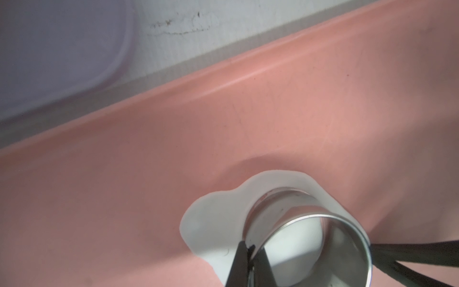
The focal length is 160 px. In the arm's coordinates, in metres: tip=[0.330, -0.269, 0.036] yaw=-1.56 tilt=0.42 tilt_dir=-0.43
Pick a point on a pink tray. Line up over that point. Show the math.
Pink tray: at (337, 104)
Spot straight below the gripper: (234, 224)
Offset right in the picture ≈ 0.075 m
Offset up in the picture ≈ 0.080 m
Picture right, in the arm's axes = (cos(yaw), sin(yaw)) = (cos(-1.56), sin(-1.56)) = (0.011, -1.000)
Picture up, in the arm's axes = (-sin(yaw), cos(yaw)) = (1.000, 0.011)
Move = offset right · picture right + offset up · picture up = 0.075 · (0.011, -1.000) + 0.080 · (1.000, 0.011) = (0.081, -0.074) m
Goal = tip + move = (0.330, -0.269) + (0.081, -0.074) = (0.411, -0.343) m
Length of the move = √(0.081² + (-0.074)²) = 0.110 m
Lined up before moving (within 0.02 m)? 0.110 ≥ 0.02, so no
